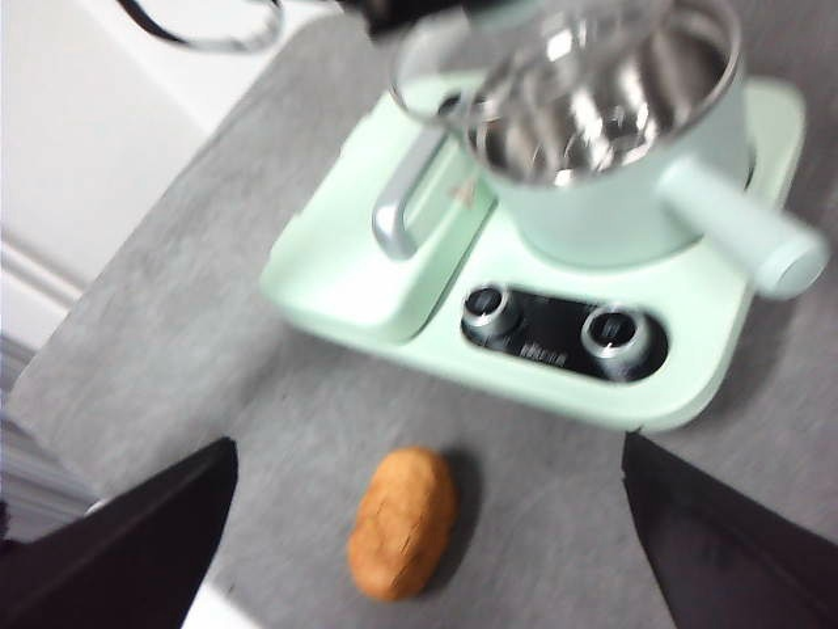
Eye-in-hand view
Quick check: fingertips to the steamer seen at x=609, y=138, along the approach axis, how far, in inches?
Roughly 10.2 inches
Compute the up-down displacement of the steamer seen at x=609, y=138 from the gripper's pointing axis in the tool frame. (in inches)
1.6 inches up
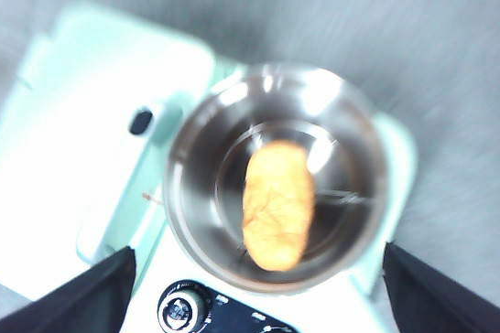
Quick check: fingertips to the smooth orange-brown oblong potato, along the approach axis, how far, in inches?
Roughly 5.6 inches
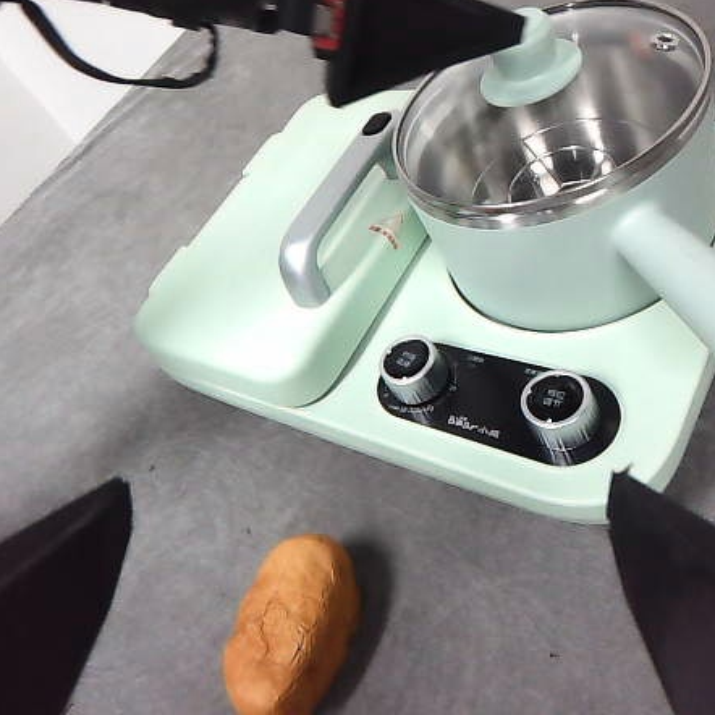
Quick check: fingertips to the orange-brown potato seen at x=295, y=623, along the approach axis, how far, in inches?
Roughly 6.9 inches
